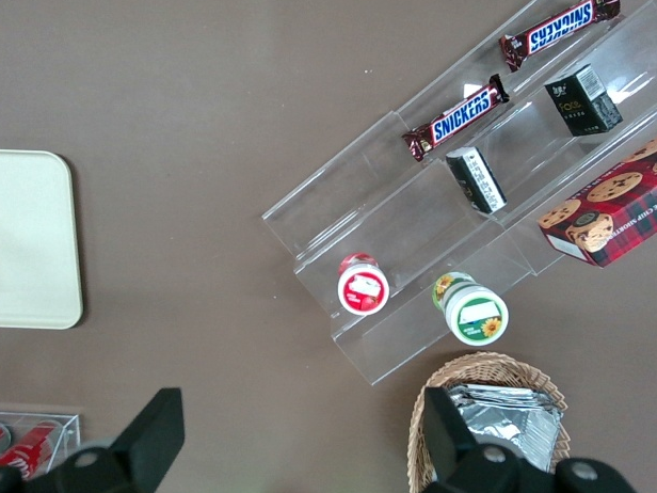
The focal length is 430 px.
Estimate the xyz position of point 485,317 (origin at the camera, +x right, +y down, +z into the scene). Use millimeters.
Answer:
(137, 62, 367)

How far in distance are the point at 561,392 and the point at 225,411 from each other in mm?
515

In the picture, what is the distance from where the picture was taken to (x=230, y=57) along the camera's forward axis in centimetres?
55.2

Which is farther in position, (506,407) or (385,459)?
(385,459)

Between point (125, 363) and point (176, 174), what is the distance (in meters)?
0.30

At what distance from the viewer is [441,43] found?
0.55 m

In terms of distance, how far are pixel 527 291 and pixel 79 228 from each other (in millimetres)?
646

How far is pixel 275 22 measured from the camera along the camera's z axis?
544 millimetres

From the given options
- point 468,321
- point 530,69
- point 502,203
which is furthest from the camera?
point 530,69

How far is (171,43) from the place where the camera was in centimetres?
54.9

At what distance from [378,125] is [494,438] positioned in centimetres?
45.2

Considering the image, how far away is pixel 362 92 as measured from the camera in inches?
22.08

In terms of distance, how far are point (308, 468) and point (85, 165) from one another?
1.824 ft

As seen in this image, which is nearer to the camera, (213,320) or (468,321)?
(468,321)

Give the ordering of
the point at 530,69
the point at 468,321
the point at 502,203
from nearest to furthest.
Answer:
the point at 468,321 < the point at 502,203 < the point at 530,69

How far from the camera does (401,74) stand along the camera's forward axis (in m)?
0.56

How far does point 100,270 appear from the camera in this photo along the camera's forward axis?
2.012ft

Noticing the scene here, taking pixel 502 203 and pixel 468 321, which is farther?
pixel 502 203

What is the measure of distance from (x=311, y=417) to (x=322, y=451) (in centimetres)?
6.0

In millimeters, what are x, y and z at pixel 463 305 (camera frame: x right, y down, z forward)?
(118, 52, 370)

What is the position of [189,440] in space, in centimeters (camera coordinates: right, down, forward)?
(-21.7, 30.3, 66.8)

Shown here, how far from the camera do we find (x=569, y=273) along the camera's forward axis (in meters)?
0.61

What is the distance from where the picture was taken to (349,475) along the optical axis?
671 millimetres
